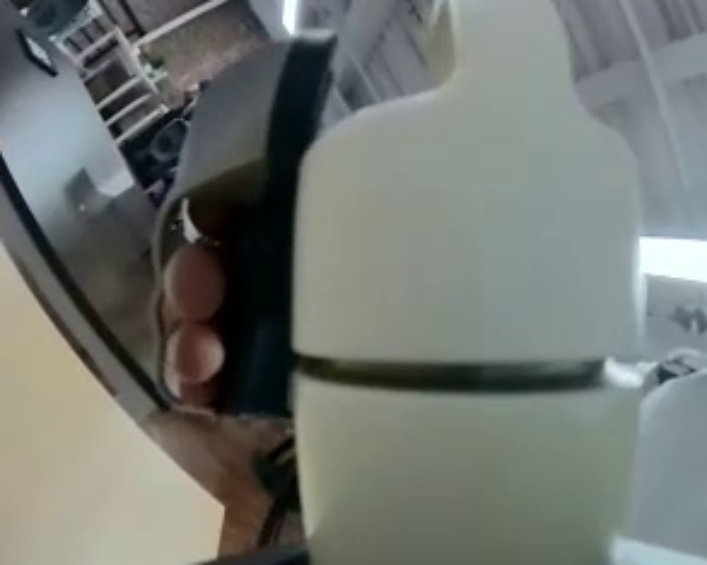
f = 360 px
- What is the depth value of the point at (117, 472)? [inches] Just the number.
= 13.8
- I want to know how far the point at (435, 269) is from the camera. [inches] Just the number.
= 2.0
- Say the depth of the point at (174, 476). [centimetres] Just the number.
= 43.0
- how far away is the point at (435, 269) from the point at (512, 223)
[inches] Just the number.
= 0.5
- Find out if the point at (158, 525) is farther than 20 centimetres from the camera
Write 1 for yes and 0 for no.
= 1
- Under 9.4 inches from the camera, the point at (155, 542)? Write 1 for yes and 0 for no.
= 0
